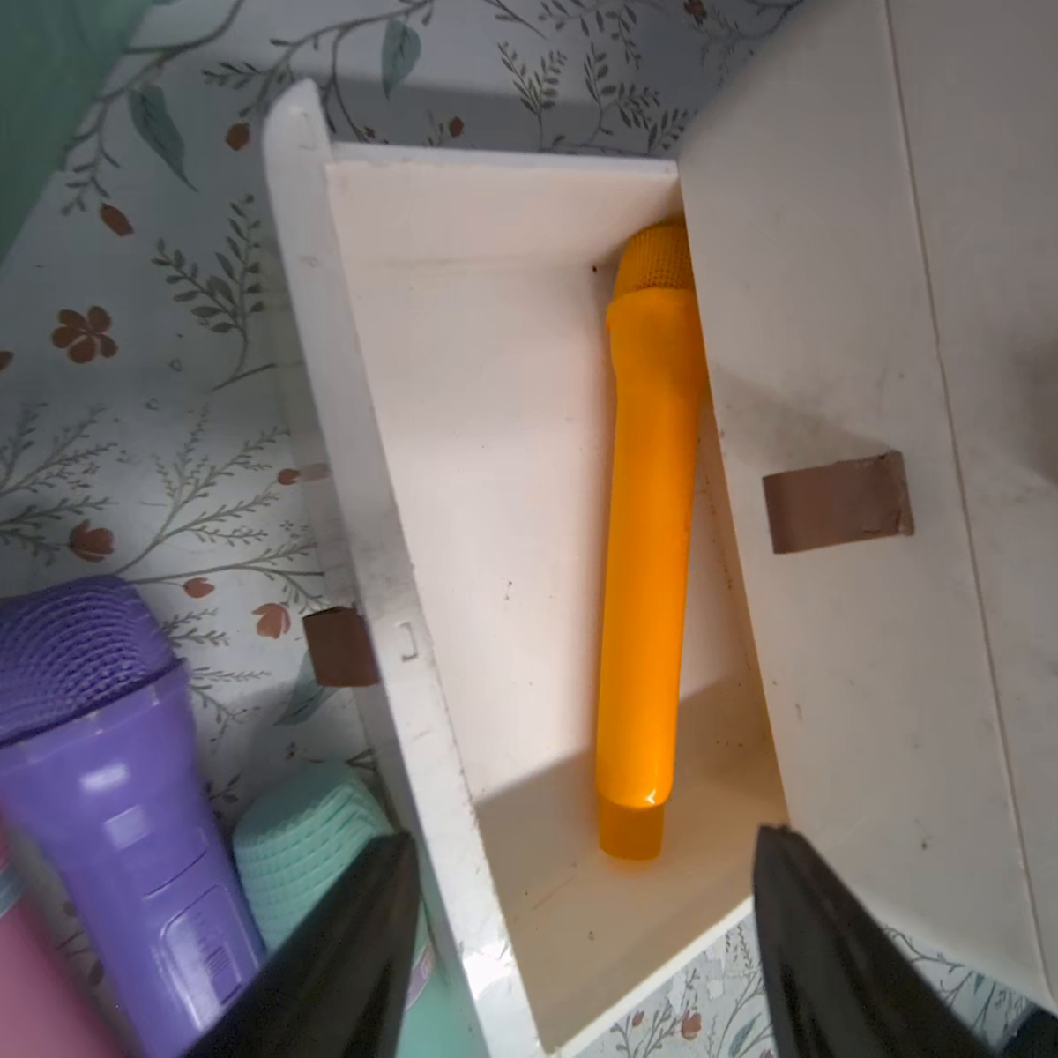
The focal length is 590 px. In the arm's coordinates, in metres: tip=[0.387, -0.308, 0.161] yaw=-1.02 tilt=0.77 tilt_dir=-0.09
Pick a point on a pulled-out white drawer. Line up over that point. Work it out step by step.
Pulled-out white drawer: pixel (374, 515)
Where the gripper would land: (443, 763)
Error right in the image ≈ -0.021 m
Error up in the image ≈ 0.060 m
Image right, in the arm's axes = (cos(yaw), sin(yaw)) = (cos(-1.02), sin(-1.02)) = (0.523, -0.852)
Image up, in the arm's axes = (-sin(yaw), cos(yaw)) = (0.852, 0.523)
Move = error right · image right + error up · image up = -0.021 · (0.523, -0.852) + 0.060 · (0.852, 0.523) = (0.040, 0.049) m
Goal = tip + move = (0.387, -0.308) + (0.040, 0.049) = (0.427, -0.259) m
Length of the move = √(0.040² + 0.049²) = 0.063 m
Lined up to begin with (within 0.02 m)? 0.063 ≥ 0.02, so no
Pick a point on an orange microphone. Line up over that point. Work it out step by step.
Orange microphone: pixel (644, 552)
Where the gripper would land: (443, 763)
Error right in the image ≈ 0.091 m
Error up in the image ≈ 0.058 m
Image right, in the arm's axes = (cos(yaw), sin(yaw)) = (cos(-1.02), sin(-1.02)) = (0.523, -0.852)
Image up, in the arm's axes = (-sin(yaw), cos(yaw)) = (0.852, 0.523)
Move = error right · image right + error up · image up = 0.091 · (0.523, -0.852) + 0.058 · (0.852, 0.523) = (0.097, -0.047) m
Goal = tip + move = (0.387, -0.308) + (0.097, -0.047) = (0.484, -0.355) m
Length of the move = √(0.097² + (-0.047)²) = 0.108 m
Lined up to begin with (within 0.02 m)? 0.108 ≥ 0.02, so no
